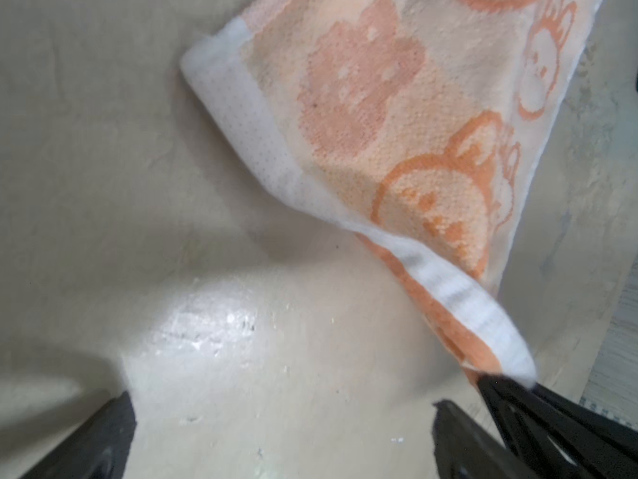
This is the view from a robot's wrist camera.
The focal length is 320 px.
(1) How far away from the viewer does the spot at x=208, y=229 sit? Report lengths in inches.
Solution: 3.9 inches
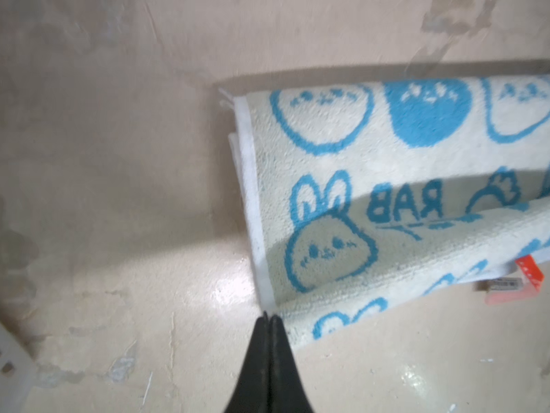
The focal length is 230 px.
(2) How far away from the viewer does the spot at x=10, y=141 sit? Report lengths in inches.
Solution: 4.1 inches
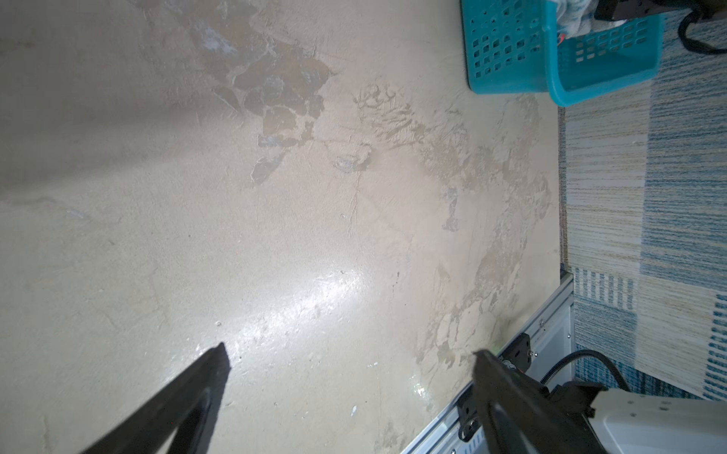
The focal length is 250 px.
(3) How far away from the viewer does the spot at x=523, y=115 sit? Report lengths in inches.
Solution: 15.7 inches
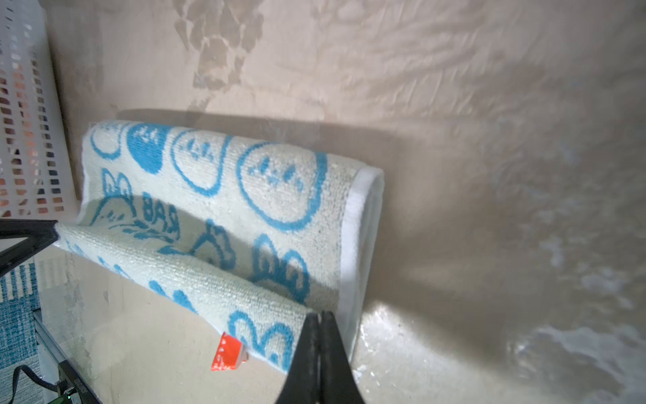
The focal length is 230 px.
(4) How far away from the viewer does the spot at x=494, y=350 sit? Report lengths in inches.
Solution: 3.5 inches
